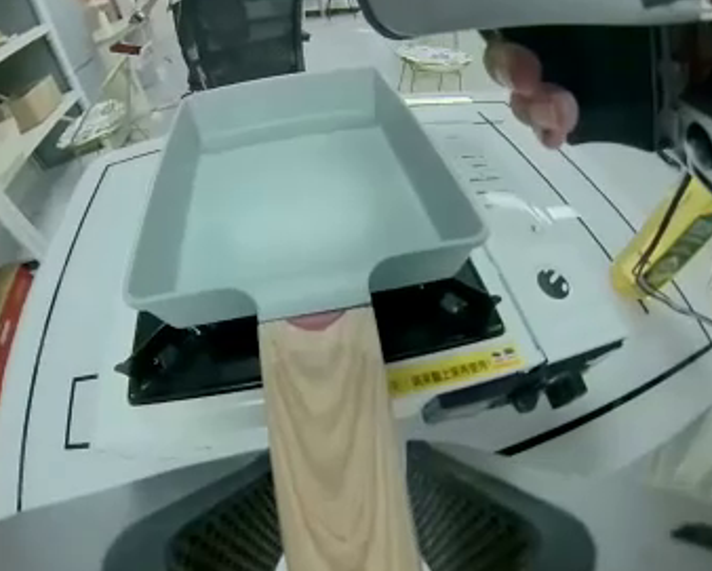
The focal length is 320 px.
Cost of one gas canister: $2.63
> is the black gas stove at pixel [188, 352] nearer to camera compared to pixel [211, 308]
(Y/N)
N
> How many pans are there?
Just one.
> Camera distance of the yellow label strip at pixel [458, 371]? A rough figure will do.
The camera is 16 cm from the yellow label strip at pixel [458, 371].
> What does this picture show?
A gripper holds a pale rectangular pan by its handle over a portable stove on a white table, with a hand and a yellow device off to the right.
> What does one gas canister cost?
One gas canister costs $2.63.
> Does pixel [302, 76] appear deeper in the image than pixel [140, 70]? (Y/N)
N
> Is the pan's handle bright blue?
No, it's a light wood color.
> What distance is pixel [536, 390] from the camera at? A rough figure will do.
Looks like 16 cm.
